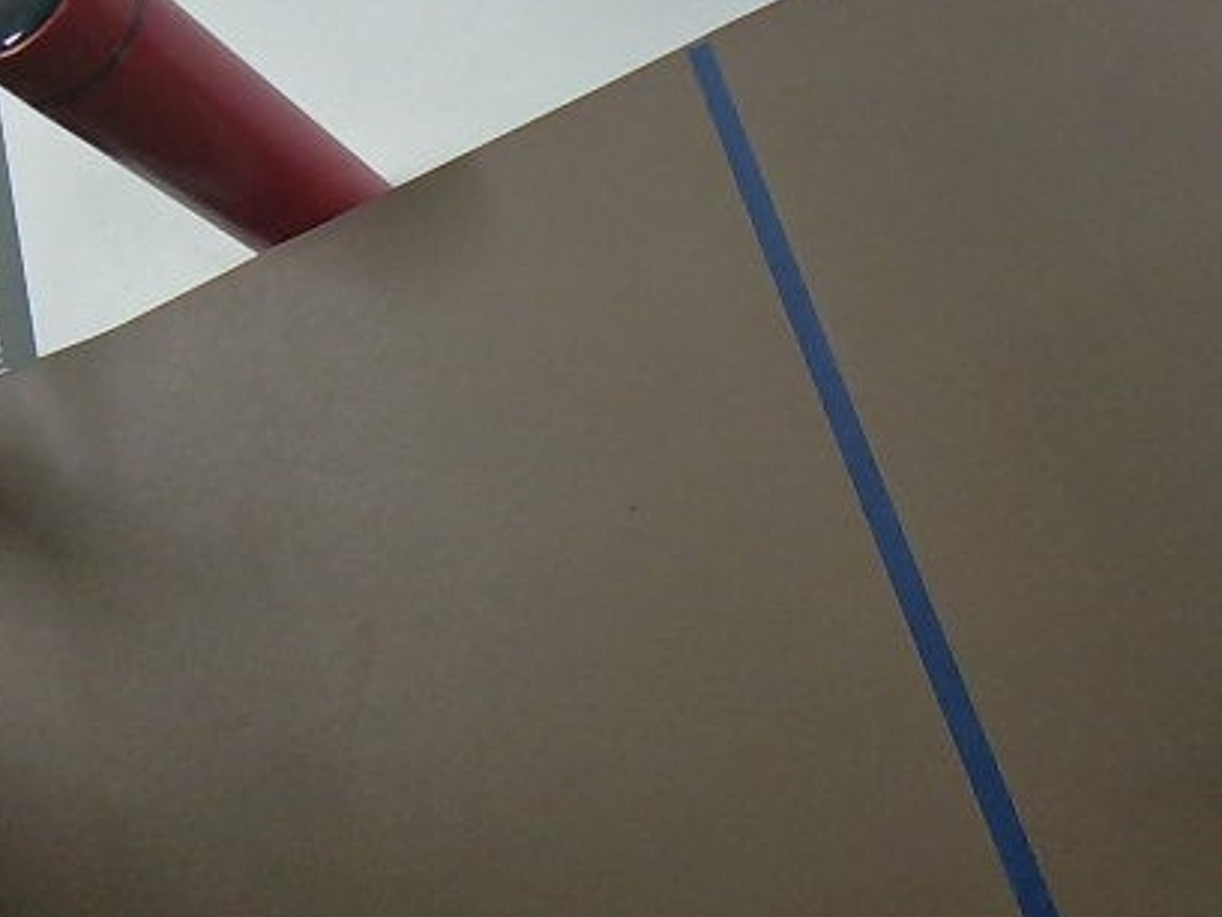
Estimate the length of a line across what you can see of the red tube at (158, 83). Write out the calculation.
Actual size ~ 6.1 cm
Edge pixels: (103, 150), (204, 28)
Apparent size = sqrt((204 - 103)**2 + (150 - 28)**2) = 158 px
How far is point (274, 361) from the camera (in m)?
0.559
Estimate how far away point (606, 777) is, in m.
0.472
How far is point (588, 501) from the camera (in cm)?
50.5
